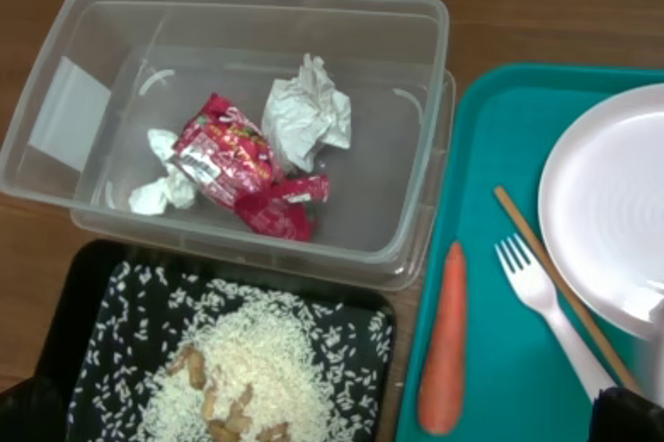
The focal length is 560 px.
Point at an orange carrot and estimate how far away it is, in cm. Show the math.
Position in the image: (446, 357)
Opposite edges: (435, 434), (462, 249)
Span in pixels = √((462 − 435)² + (434 − 249)²) = 187 px
Real span ≈ 12.7 cm
Distance from the camera = focal length × real span / span in pixels = 560 × 12.7 / 187 = 38.0 cm
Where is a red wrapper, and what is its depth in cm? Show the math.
Position in the image: (227, 160)
Opposite edges: (187, 124), (313, 223)
Span in pixels = √((313 − 187)² + (223 − 124)²) = 160 px
Real span ≈ 12.3 cm
Distance from the camera = focal length × real span / span in pixels = 560 × 12.3 / 160 = 43.0 cm
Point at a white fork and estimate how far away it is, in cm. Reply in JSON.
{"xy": [528, 279], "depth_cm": 38.4}
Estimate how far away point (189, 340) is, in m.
0.439
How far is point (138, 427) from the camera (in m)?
0.428
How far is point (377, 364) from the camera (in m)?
0.399
